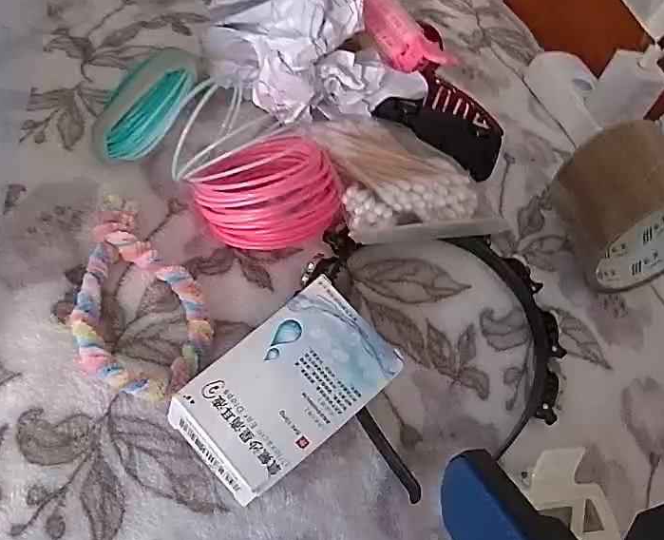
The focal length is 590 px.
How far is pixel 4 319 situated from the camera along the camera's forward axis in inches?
8.26

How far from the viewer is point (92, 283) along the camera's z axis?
0.223 metres

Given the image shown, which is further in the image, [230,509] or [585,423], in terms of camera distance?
[585,423]

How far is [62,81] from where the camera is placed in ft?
0.981

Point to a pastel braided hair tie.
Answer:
(134, 299)

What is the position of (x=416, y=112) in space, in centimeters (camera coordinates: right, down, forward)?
(4.9, -8.5, 31.0)

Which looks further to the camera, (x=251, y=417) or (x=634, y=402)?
(x=634, y=402)

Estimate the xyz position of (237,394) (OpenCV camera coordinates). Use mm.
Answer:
(-31, 41, 190)

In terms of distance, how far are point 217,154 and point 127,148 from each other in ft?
0.175

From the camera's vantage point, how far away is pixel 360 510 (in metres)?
0.206

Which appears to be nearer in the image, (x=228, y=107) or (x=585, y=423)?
(x=585, y=423)

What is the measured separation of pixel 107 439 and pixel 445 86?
10.31 inches

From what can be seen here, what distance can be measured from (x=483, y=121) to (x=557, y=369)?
14.6cm

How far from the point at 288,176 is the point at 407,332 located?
0.085 metres

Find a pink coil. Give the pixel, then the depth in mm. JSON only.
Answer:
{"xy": [269, 195], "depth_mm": 238}

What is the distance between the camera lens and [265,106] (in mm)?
281

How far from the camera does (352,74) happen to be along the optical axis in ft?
0.915

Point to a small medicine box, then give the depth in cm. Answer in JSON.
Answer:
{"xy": [286, 390], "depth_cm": 19.3}

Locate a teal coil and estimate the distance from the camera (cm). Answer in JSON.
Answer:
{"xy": [148, 109], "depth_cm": 24.5}

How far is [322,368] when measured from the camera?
7.80 inches

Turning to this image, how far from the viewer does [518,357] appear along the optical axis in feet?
0.874
